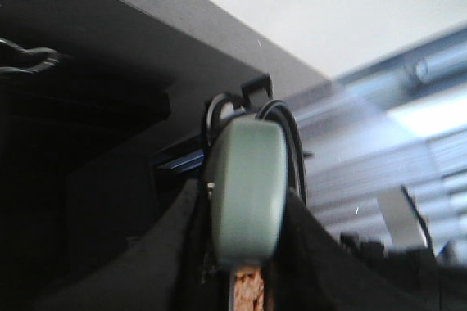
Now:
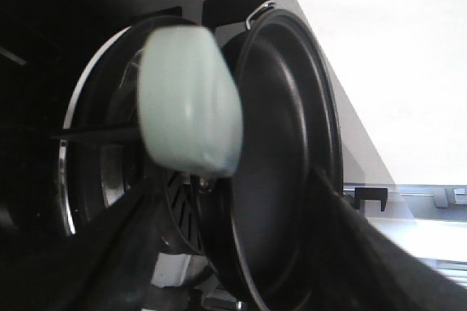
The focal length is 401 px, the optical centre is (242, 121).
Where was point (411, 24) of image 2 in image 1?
out of view
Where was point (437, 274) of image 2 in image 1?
on the gripper
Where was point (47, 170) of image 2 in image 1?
out of view
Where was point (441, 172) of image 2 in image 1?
[362, 50]
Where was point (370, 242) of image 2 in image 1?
on the gripper
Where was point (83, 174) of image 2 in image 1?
out of view
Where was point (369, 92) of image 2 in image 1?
out of view
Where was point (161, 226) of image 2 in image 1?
out of view
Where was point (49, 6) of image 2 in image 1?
out of view
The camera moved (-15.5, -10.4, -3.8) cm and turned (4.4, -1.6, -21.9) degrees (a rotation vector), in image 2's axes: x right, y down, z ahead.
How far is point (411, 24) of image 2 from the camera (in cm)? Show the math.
Match in image 1: out of view, so can't triangulate
Estimated depth ~ 52.2 cm
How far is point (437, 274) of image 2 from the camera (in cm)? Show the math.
Match in image 1: it moves with the camera, so can't triangulate
Estimated depth ~ 7.2 cm
